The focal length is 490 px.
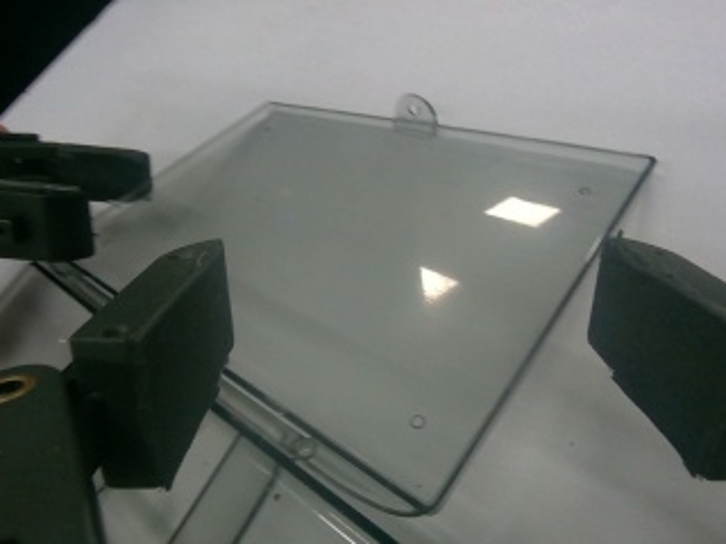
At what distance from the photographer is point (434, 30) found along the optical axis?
0.235 metres

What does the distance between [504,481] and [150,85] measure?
33.1 centimetres

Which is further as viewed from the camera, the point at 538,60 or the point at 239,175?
the point at 239,175

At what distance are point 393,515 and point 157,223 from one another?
185 millimetres

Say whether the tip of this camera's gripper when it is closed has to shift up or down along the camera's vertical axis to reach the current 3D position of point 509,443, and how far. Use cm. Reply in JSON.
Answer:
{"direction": "down", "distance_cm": 3.9}

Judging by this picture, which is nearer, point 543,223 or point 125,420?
point 125,420

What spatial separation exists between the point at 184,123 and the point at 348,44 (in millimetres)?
106

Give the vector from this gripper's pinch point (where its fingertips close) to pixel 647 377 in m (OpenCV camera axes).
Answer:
(0.034, 0.011, -0.034)

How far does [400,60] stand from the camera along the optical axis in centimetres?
23.4

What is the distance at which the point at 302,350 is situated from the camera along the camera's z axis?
6.77 inches

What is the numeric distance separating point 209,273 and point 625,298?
7.2 cm

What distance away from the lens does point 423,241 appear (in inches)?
6.84

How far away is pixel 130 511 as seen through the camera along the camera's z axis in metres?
0.166

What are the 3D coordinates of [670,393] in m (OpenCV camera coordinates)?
(0.047, 0.018, 0.073)

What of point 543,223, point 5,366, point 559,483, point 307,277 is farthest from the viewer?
point 5,366

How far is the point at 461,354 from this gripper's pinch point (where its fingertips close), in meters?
0.043

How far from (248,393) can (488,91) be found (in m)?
0.149

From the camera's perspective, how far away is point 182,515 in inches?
6.19

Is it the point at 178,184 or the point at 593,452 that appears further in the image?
the point at 178,184

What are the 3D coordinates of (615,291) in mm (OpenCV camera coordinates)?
(45, 3, 86)

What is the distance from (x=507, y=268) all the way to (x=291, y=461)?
8.9 centimetres

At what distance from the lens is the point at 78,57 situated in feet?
1.397

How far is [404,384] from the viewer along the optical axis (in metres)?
0.150

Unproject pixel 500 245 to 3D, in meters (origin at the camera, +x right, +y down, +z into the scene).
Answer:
(0.045, -0.009, 0.160)

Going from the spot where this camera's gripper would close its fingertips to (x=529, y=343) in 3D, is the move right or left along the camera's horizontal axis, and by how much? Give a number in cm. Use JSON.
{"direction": "right", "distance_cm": 3.6}

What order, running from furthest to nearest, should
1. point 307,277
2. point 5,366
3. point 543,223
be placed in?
point 5,366 → point 307,277 → point 543,223

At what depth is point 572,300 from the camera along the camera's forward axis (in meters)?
0.141
